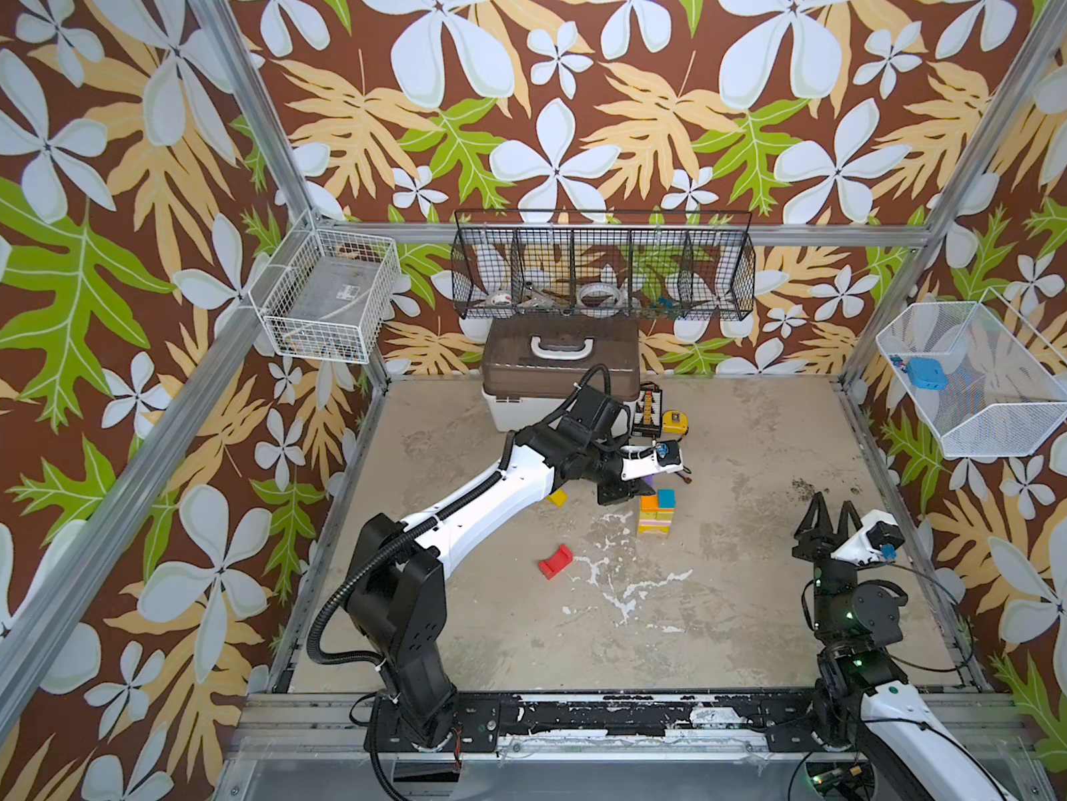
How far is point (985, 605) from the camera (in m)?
0.83
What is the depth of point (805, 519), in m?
0.75
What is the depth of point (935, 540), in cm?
96.4
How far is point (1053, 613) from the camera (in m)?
0.70
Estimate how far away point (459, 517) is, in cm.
50.1
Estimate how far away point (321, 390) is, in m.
1.00
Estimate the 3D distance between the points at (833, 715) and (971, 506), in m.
0.47
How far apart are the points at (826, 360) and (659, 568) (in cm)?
71.5
